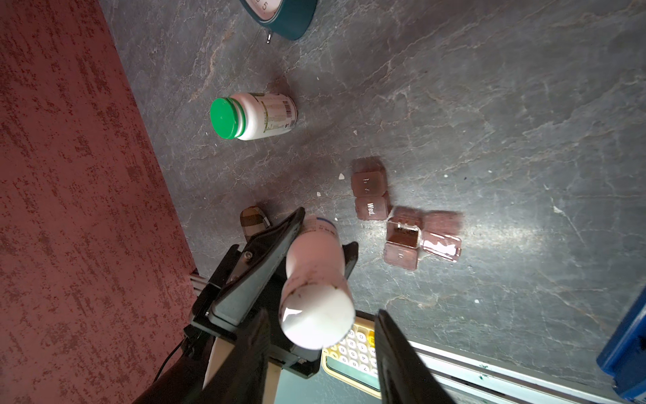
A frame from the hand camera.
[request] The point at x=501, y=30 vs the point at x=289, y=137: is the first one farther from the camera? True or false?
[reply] false
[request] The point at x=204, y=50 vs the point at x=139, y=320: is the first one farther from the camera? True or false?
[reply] false
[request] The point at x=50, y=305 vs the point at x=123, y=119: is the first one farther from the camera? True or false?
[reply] false
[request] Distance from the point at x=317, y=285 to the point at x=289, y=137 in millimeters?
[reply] Somewhere around 278 mm.
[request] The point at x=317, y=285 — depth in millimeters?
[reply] Close to 91 mm.
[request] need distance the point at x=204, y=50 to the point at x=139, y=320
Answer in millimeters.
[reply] It comes to 627 mm.
